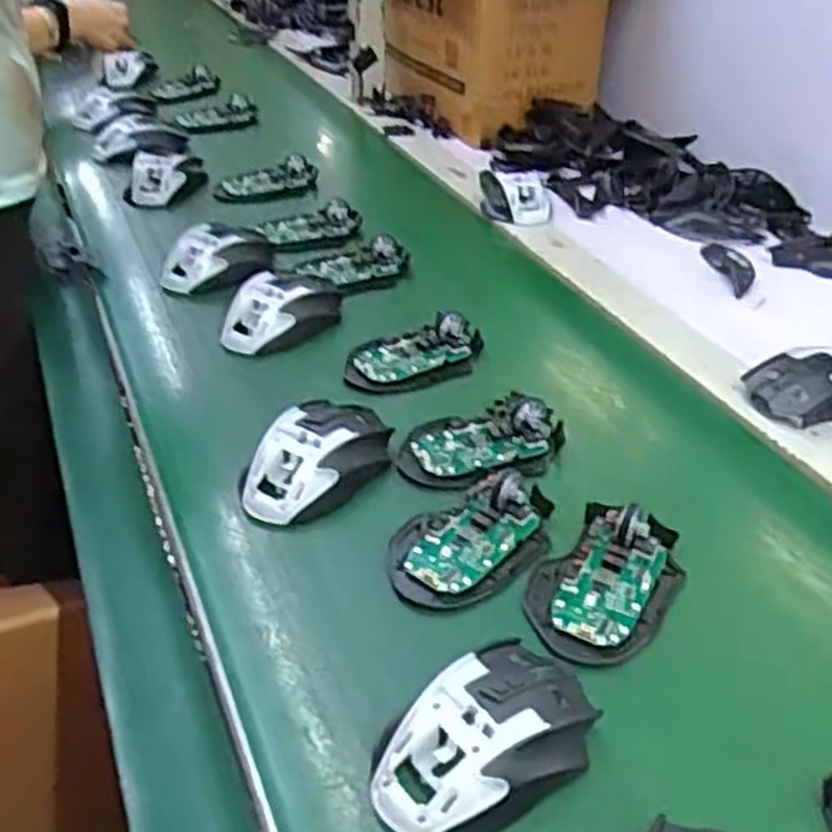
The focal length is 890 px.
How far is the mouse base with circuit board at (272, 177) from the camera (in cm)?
101.2
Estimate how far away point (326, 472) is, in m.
0.569
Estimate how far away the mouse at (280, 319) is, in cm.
75.1
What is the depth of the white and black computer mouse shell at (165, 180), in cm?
100.0
